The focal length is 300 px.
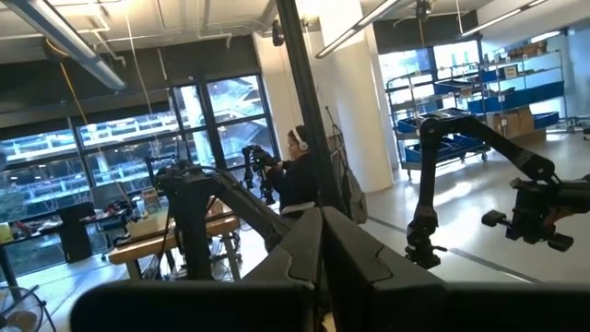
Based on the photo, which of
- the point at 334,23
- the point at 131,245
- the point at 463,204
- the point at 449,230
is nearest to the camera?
the point at 131,245

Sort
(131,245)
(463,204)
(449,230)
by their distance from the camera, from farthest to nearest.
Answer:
(463,204)
(449,230)
(131,245)

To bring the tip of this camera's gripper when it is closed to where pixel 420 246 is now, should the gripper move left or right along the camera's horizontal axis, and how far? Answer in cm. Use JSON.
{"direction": "right", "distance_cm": 33.4}

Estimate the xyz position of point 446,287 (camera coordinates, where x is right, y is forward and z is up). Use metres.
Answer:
(0.018, 0.036, -0.014)

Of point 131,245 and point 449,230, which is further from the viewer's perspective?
point 449,230

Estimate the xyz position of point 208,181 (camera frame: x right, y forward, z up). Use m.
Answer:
(-0.163, 0.552, -0.023)

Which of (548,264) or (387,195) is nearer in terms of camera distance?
(548,264)

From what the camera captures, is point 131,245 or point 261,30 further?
point 261,30

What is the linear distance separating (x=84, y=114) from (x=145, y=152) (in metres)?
0.937

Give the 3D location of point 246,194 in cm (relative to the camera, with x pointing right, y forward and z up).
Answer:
(-9.5, 56.5, -4.8)

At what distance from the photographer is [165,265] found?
2.848 meters

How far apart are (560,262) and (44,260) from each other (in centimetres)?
520.3

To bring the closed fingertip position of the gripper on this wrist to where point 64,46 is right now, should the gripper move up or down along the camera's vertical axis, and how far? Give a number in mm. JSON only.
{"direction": "up", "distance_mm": 1028}

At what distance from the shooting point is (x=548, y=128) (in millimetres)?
4803

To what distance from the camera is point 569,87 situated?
4600 mm

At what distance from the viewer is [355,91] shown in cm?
452.3

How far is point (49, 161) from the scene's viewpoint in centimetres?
397.1

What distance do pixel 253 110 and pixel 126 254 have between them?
330.6 centimetres

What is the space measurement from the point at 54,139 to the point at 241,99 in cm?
258.8

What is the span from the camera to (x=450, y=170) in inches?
194.11

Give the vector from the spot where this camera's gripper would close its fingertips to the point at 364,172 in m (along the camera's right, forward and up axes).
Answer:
(1.034, 4.513, -0.044)

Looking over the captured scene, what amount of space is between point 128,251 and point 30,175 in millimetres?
3342

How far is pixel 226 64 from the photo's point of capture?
4663 millimetres

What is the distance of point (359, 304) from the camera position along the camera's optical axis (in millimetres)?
64

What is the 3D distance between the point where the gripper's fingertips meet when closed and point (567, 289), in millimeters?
78

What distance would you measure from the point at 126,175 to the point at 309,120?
432.7cm

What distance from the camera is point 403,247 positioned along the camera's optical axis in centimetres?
273.4
